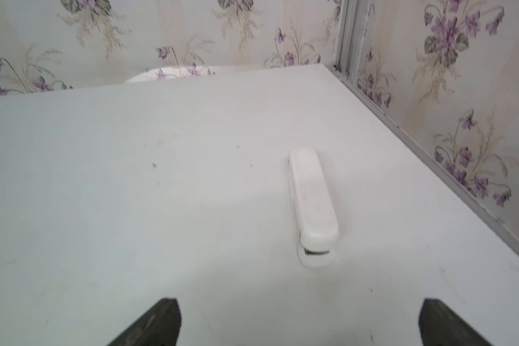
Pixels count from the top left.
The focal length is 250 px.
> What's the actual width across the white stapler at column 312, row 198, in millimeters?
30
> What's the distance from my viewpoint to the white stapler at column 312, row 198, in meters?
0.198
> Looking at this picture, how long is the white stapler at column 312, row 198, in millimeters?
101
